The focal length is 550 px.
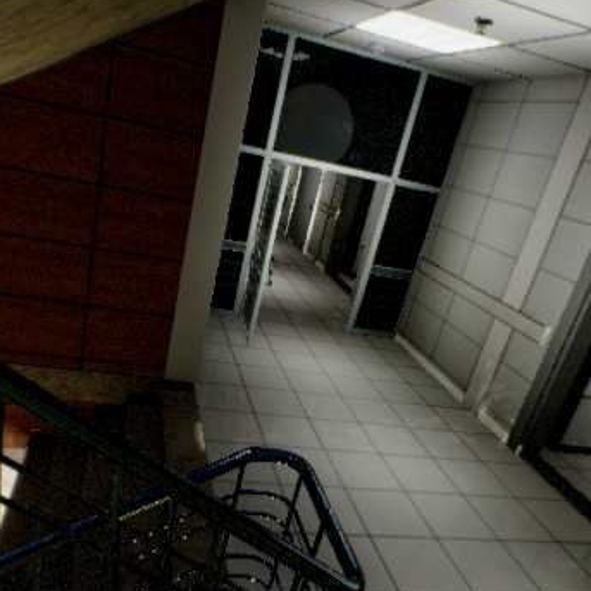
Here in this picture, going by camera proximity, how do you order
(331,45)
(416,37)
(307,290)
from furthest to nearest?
(307,290) > (331,45) > (416,37)

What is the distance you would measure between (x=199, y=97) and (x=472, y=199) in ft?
11.8

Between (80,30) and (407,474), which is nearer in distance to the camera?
(80,30)

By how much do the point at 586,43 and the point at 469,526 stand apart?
11.5ft

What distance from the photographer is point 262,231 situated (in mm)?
6544

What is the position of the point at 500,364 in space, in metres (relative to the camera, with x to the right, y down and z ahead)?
(2.04, 0.72, 5.65)

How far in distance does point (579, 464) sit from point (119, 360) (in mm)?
4425

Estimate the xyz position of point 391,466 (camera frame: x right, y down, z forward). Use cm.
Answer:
(77, 140, 443)

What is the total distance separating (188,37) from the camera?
418cm

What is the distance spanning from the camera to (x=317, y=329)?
24.1 ft

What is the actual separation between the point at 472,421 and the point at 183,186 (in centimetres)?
367

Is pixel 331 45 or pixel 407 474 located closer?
pixel 407 474

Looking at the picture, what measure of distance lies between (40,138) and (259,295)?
2700 millimetres

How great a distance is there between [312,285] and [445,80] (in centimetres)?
392

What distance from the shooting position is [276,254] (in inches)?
450

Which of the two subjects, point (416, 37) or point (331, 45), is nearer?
point (416, 37)

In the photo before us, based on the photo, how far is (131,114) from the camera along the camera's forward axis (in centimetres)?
423

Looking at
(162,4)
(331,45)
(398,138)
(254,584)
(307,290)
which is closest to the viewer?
(254,584)

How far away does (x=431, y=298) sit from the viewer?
7054mm

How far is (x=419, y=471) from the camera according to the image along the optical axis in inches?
175

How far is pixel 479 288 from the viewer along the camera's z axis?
618 cm

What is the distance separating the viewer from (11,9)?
1973mm

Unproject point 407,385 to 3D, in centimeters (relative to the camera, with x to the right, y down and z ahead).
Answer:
(124, 103, 621)
